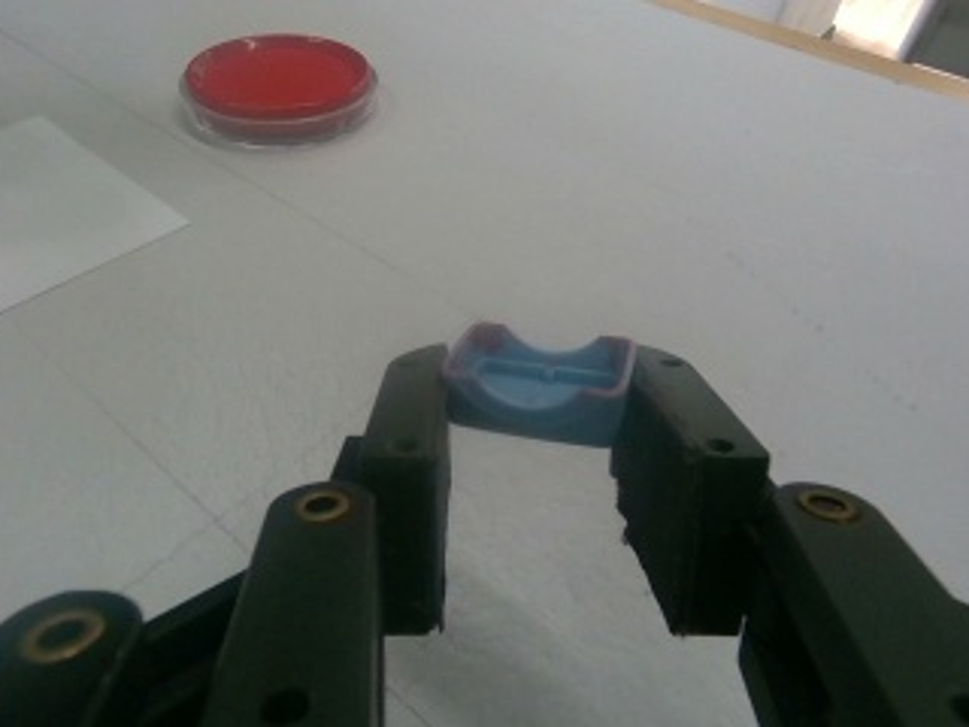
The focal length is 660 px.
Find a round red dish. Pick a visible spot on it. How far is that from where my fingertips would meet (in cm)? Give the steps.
Where the fingertips would meet: at (526, 401), depth ≈ 11.2 cm
Round red dish: at (277, 89), depth ≈ 26.7 cm
Forward = object depth - fingertip depth = 26.7 - 11.2 = 15.5 cm
Right of the fingertips ≈ -8.9 cm
Down from the fingertips ≈ -11.8 cm
Distance = √(forward² + right² + down²) = √(15.5² + (-8.9)² + (-11.8)²) = 21.4 cm
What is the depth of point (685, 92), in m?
0.316
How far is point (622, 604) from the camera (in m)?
0.139
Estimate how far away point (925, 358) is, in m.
0.199
